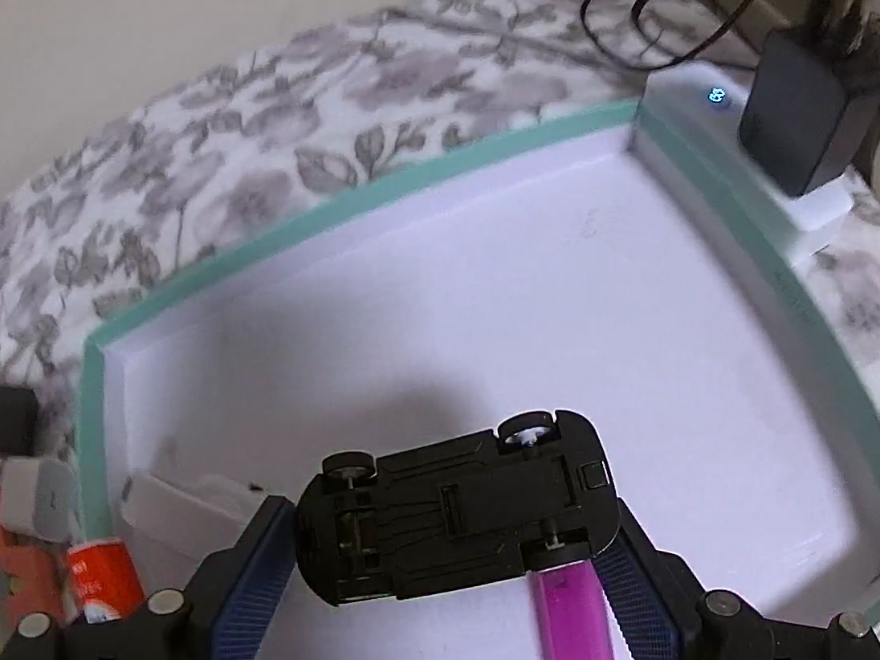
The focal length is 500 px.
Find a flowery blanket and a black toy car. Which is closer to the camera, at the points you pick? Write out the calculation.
Flowery blanket: pixel (289, 126), depth ≈ 26.9 cm
Black toy car: pixel (485, 507), depth ≈ 9.8 cm
Compare the depths: 9.8 < 26.9
Closer: black toy car
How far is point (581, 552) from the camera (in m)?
0.092
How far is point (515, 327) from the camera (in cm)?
18.6
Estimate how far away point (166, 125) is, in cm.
31.1
